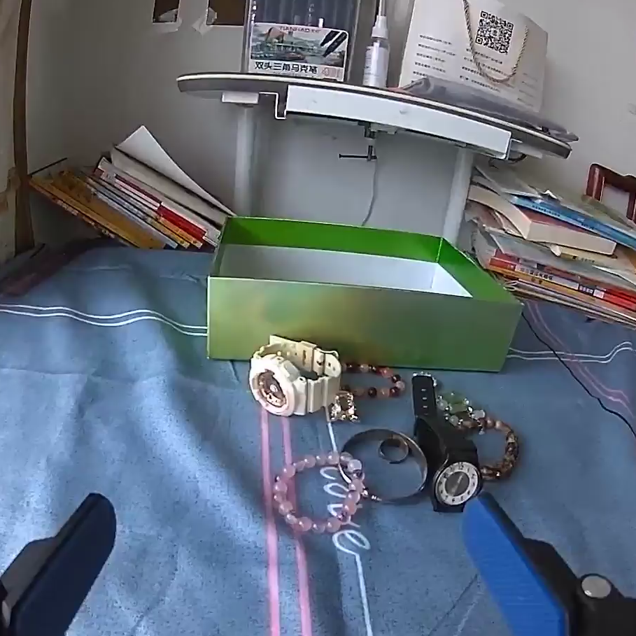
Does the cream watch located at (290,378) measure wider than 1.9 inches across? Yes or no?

yes

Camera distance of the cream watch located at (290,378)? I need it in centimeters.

That's 27.9 centimeters.

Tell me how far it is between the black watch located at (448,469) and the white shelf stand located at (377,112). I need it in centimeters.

approx 34.1 centimeters

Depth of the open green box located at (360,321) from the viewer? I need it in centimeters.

Looks like 33.8 centimeters.

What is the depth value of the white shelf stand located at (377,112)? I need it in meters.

The camera is 0.364 meters from the white shelf stand located at (377,112).

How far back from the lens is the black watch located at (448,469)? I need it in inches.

It's 9.1 inches away.

